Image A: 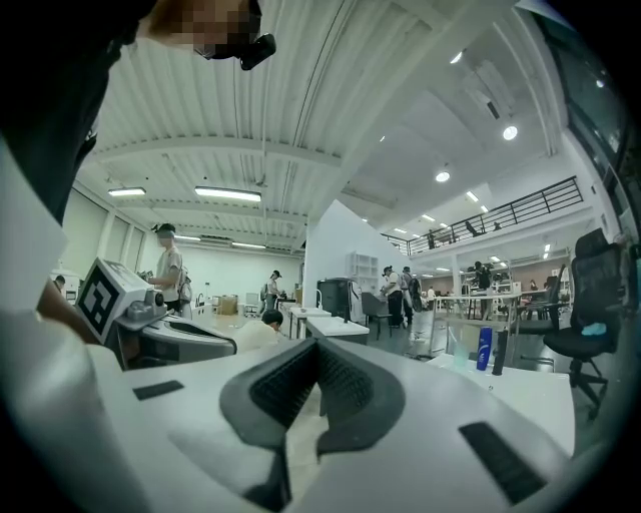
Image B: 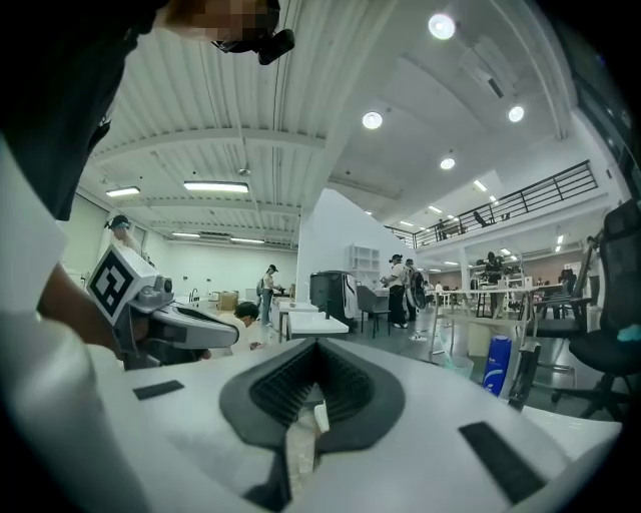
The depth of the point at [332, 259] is 3.30m.
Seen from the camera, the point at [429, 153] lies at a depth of 3.80m.
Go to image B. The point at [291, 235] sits 4.43m from the camera.
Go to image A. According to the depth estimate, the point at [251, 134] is 1.38m from the camera.
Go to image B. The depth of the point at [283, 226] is 4.18m.
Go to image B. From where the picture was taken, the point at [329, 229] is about 3.37m away.
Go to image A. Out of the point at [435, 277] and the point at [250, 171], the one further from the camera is the point at [435, 277].
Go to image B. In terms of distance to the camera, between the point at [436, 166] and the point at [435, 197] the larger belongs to the point at [435, 197].
